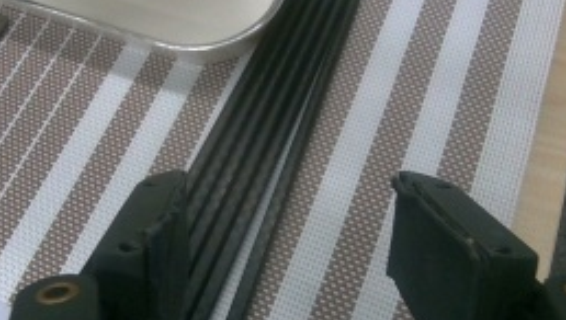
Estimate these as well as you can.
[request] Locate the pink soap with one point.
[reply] I don't see any pink soap in this image.
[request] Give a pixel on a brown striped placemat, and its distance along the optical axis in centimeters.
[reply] column 428, row 75, 17.7 cm
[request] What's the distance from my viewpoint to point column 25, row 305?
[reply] I'd estimate 6.0 cm.
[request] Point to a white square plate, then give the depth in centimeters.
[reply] column 145, row 3, 19.1 cm
